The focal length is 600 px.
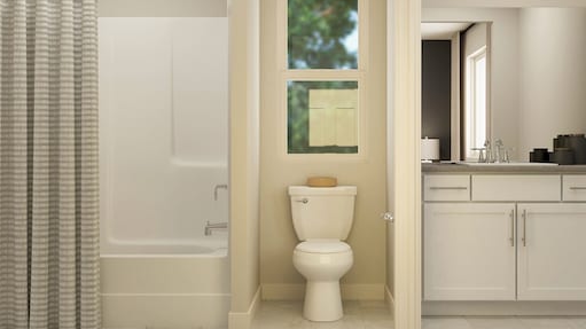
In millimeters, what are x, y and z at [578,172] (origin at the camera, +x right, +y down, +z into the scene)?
(1663, 47, 3437)

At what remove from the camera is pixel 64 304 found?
3304mm

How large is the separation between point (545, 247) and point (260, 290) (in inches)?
72.3

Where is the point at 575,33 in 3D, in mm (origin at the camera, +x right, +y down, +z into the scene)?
(1850, -857, 3851)

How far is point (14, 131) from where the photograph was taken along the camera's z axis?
130 inches

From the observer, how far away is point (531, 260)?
11.4 ft

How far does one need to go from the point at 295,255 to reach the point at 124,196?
4.18 ft

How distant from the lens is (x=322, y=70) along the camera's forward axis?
4.09 metres

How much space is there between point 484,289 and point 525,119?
47.2 inches

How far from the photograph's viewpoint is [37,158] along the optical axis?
3280mm

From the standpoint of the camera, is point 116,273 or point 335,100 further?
point 335,100

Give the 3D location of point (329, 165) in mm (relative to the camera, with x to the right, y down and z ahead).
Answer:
(252, 8, 4115)

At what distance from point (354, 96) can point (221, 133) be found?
0.94 meters

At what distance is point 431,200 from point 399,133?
19.0 inches

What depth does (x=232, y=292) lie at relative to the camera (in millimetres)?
3345

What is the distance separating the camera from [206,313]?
11.2 ft

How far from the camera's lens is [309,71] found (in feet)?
13.4

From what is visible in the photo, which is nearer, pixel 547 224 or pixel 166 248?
pixel 547 224

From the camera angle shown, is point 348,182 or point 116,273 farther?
point 348,182

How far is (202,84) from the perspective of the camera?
409 cm

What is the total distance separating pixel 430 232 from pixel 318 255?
0.67m
